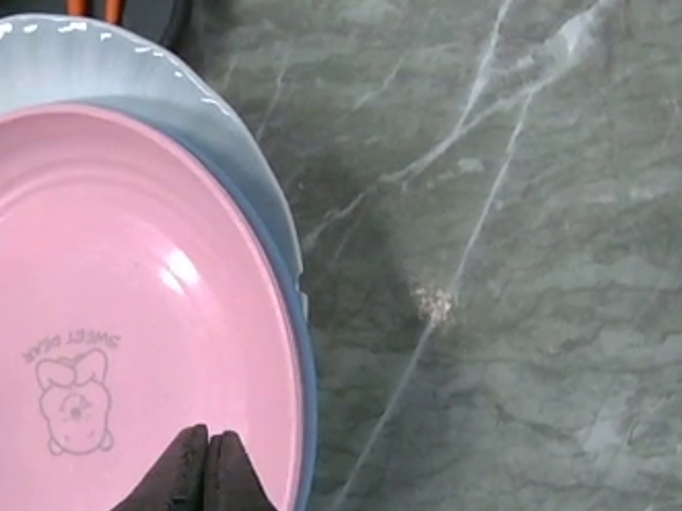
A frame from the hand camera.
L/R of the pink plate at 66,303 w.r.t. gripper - left
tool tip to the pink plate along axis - 11.4 centimeters
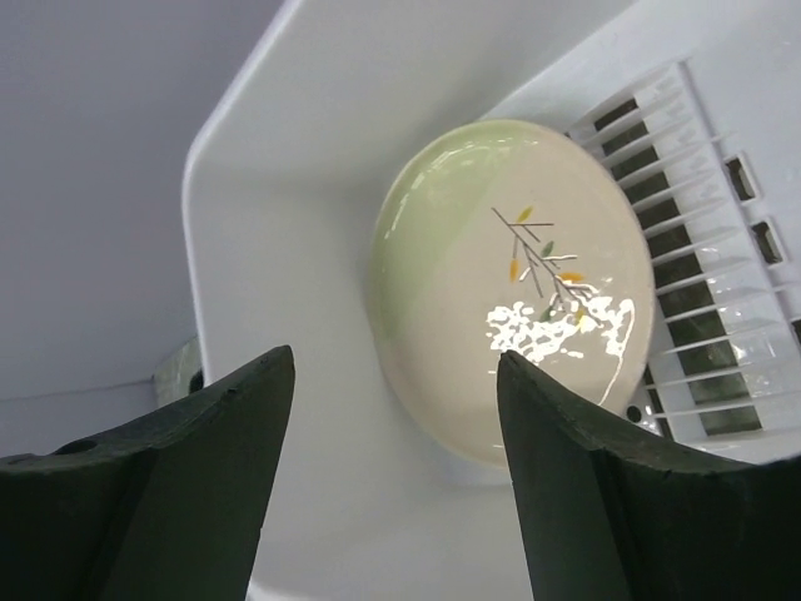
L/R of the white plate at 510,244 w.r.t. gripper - right
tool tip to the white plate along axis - 12.7 centimeters
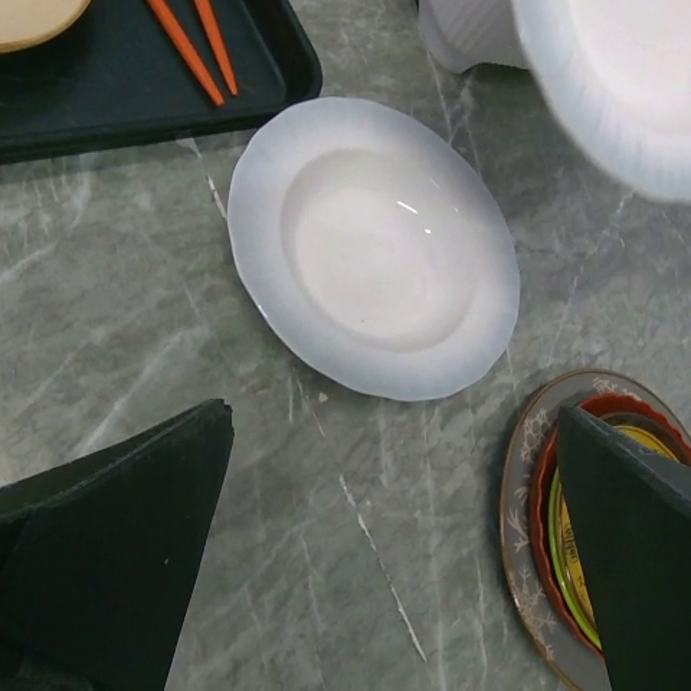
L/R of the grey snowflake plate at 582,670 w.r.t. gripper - right
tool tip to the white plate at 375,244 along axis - 18.7 centimeters
